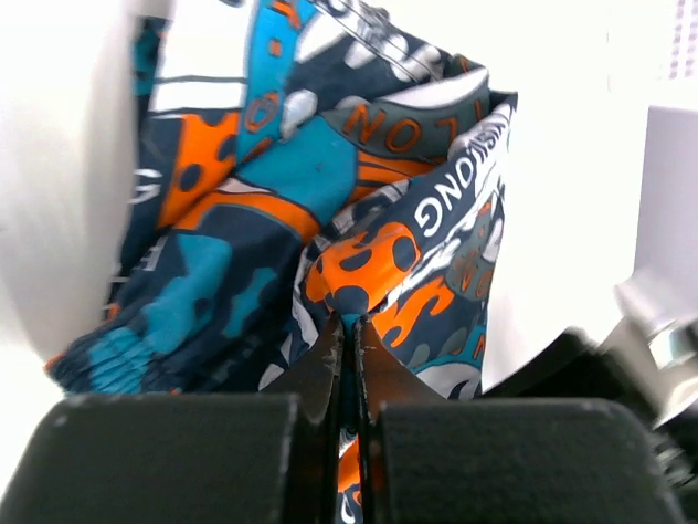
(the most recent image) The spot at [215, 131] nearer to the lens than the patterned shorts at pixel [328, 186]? Yes
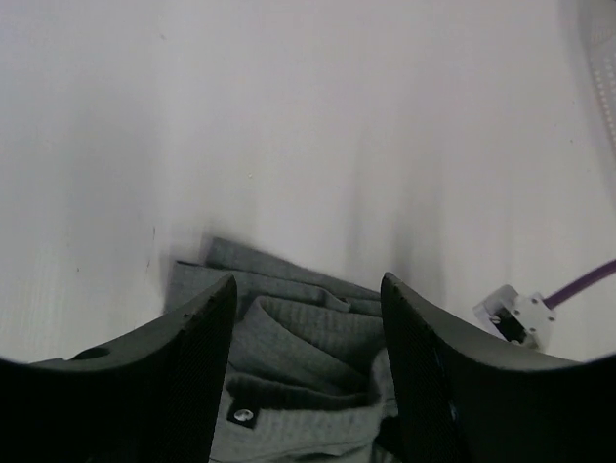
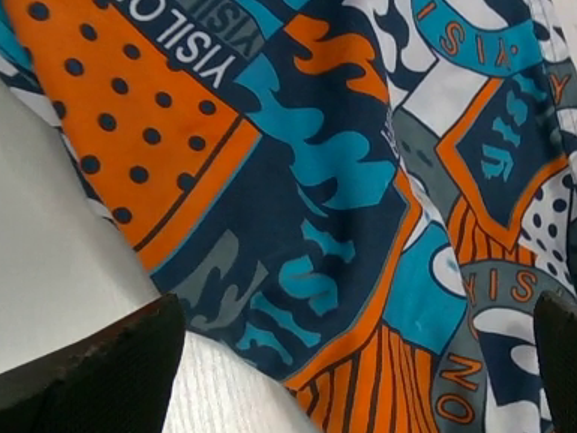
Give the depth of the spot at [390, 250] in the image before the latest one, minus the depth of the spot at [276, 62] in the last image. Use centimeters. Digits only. 9.8
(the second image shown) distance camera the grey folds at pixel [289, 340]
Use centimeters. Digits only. 29.5
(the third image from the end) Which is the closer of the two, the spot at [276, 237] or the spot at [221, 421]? spot at [221, 421]
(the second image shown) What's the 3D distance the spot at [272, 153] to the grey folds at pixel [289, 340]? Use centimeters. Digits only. 15.4
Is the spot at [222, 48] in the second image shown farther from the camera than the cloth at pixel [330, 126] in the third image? Yes
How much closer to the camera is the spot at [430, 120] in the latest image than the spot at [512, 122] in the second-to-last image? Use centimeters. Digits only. 11.9
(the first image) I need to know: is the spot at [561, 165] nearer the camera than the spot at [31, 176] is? No
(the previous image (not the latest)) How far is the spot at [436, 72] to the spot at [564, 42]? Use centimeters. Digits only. 23.4
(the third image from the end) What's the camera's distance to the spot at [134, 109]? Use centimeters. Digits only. 16.4
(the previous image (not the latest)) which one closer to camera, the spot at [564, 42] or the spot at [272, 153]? spot at [272, 153]
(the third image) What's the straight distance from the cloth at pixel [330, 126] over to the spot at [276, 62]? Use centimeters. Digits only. 3.8
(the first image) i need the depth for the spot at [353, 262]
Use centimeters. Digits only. 14.9
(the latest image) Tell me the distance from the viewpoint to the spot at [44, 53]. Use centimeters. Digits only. 21.1
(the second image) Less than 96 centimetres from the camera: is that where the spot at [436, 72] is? Yes
